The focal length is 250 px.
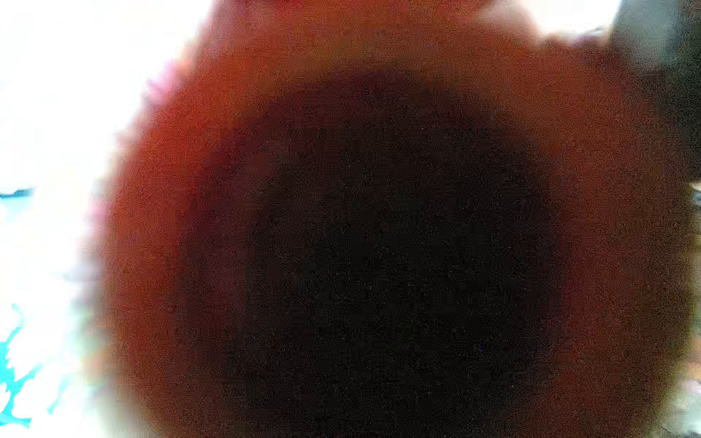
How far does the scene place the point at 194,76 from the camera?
1.58 inches

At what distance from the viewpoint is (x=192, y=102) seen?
4.4cm

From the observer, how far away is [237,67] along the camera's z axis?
0.04 metres

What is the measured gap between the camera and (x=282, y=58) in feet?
0.13

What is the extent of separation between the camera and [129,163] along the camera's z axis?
4.6 cm

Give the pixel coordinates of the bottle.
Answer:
(190,189)

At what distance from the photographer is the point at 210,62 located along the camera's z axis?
0.04m

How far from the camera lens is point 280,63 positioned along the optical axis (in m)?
0.04
